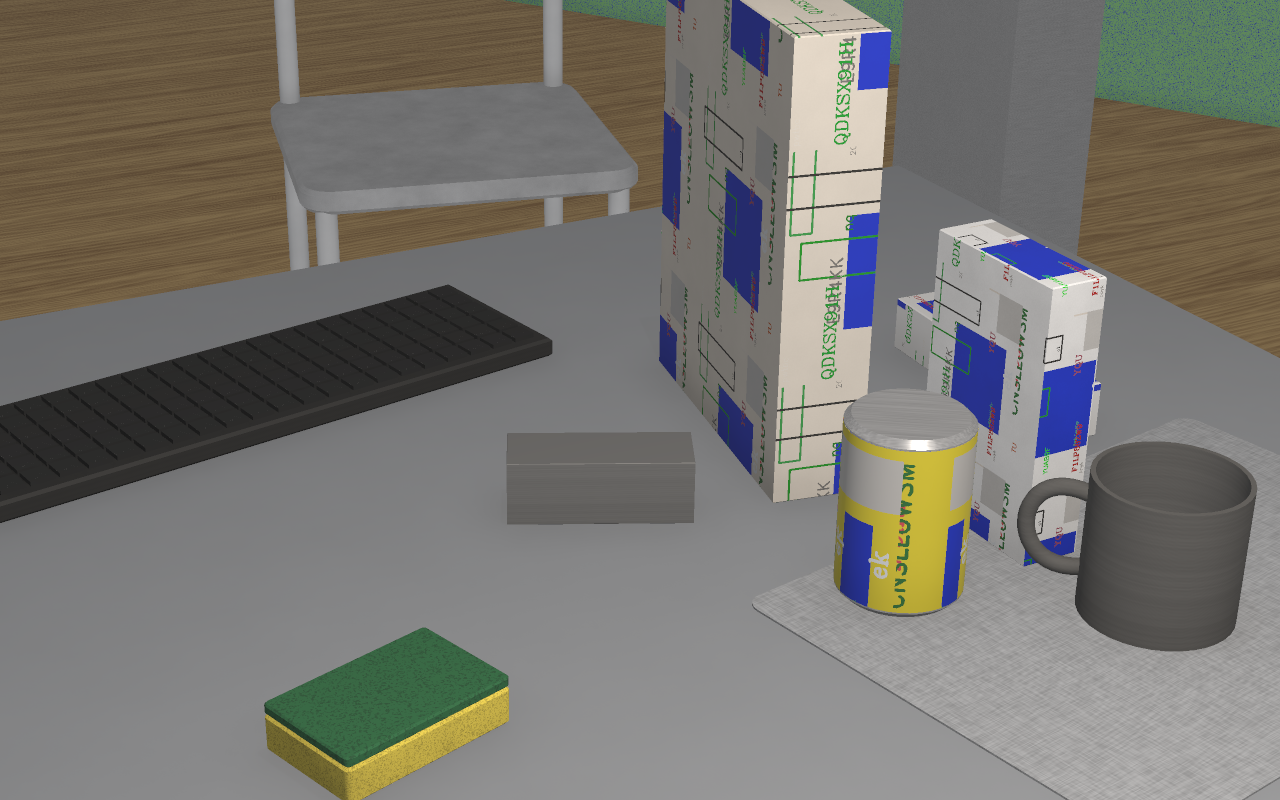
From where the picture was taken, the block @ (600, 478) is about 124 cm away.
The mug @ (1154, 552) is at a depth of 111 cm.
Between the box @ (772, 225) and the surface at (363, 356), the lens is nearest to the box @ (772, 225).
